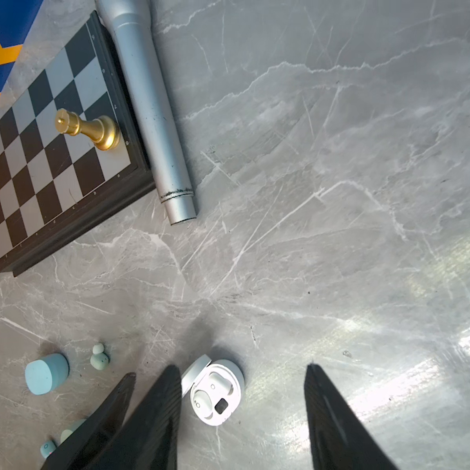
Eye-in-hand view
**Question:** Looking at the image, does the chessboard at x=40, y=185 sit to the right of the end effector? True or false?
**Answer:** false

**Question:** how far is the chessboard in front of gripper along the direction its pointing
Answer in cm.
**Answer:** 22.4

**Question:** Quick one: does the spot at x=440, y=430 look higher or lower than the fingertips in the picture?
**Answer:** lower

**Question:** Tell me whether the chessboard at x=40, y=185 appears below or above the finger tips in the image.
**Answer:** above

